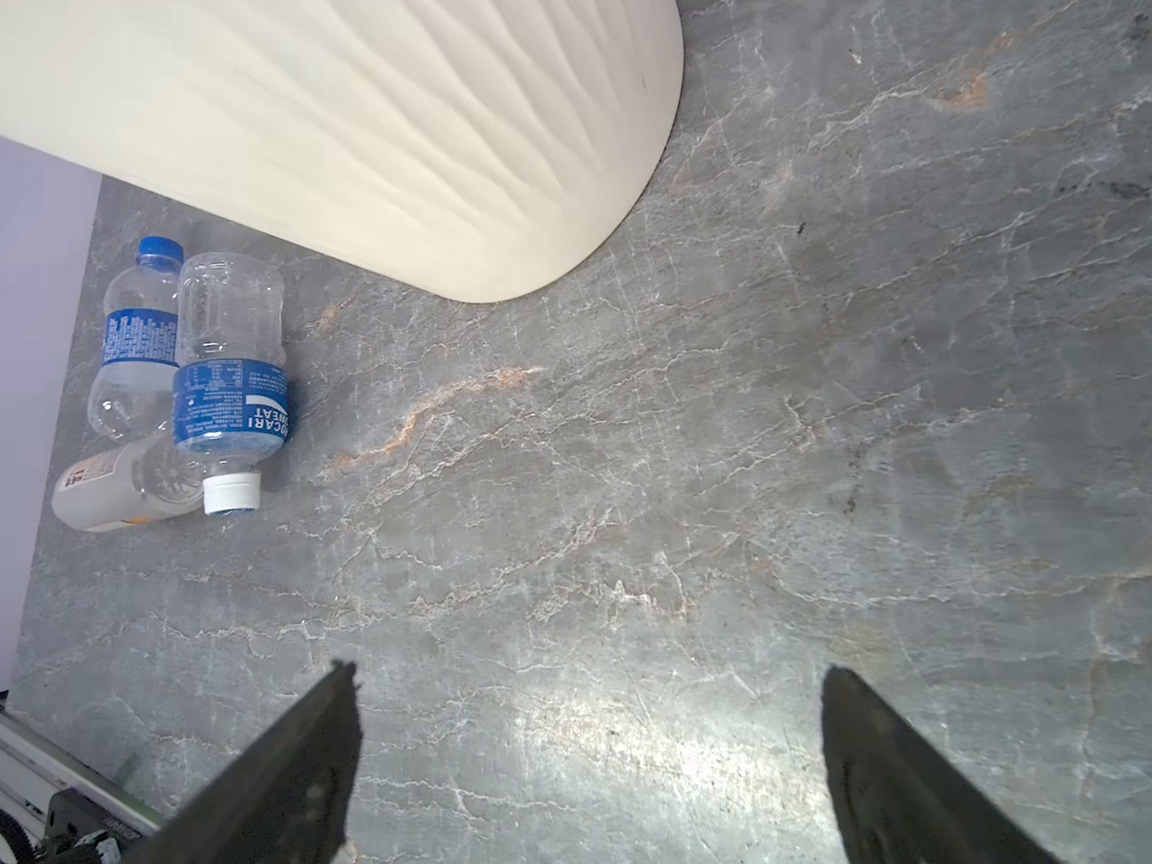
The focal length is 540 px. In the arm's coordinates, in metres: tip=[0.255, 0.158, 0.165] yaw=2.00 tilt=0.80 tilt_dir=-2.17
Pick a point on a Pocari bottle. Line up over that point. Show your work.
Pocari bottle: pixel (231, 382)
Going straight down, the gripper lands at: (752, 585)
Error right in the image ≈ -0.307 m
Error up in the image ≈ 0.104 m
Image right, in the arm's axes = (cos(yaw), sin(yaw)) = (cos(2.00), sin(2.00)) = (-0.416, 0.909)
Image up, in the arm's axes = (-sin(yaw), cos(yaw)) = (-0.909, -0.416)
Move = error right · image right + error up · image up = -0.307 · (-0.416, 0.909) + 0.104 · (-0.909, -0.416) = (0.033, -0.322) m
New position = tip + move = (0.255, 0.158) + (0.033, -0.322) = (0.288, -0.164) m
Distance to move = √(0.033² + (-0.322)²) = 0.324 m
Lined up already (within 0.02 m)? 0.324 ≥ 0.02, so no
